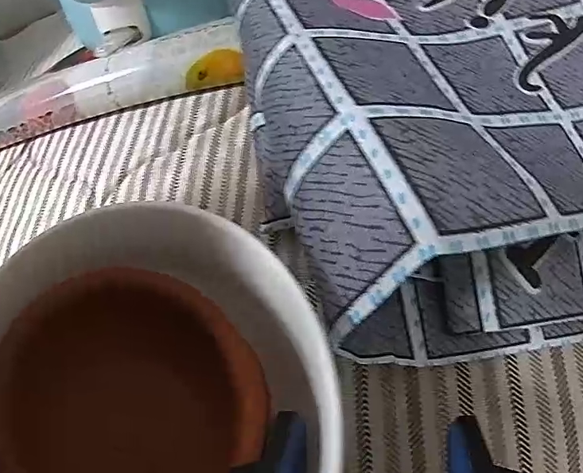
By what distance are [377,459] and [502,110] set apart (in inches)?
4.42

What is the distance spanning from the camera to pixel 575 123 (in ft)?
0.455

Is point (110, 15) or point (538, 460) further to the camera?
point (110, 15)

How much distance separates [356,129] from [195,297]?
56mm

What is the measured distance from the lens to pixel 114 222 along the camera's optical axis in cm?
12.8

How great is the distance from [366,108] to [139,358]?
8.6 cm

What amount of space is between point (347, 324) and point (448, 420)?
54 millimetres

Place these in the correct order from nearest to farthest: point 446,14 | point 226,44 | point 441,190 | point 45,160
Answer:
point 441,190 → point 446,14 → point 226,44 → point 45,160

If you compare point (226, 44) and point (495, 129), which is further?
point (226, 44)

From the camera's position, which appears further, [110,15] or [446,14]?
[110,15]

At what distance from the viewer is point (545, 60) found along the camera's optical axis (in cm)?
14.9

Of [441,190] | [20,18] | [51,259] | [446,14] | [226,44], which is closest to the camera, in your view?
[441,190]

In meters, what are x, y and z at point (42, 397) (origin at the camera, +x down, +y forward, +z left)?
(0.040, 0.116, 0.069)

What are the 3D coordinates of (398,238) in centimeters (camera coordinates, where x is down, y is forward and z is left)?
(0.0, 9.8, -2.2)

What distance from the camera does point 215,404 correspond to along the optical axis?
0.115m

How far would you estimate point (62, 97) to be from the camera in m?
0.234

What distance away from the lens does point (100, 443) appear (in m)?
0.112

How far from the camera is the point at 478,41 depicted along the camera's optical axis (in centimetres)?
15.5

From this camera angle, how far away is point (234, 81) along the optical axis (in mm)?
231

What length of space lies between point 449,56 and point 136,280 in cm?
11.9

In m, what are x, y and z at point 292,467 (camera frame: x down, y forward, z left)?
(0.044, 0.088, 0.001)

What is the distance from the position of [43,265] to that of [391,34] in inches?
5.10

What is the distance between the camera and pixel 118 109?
24.6 cm
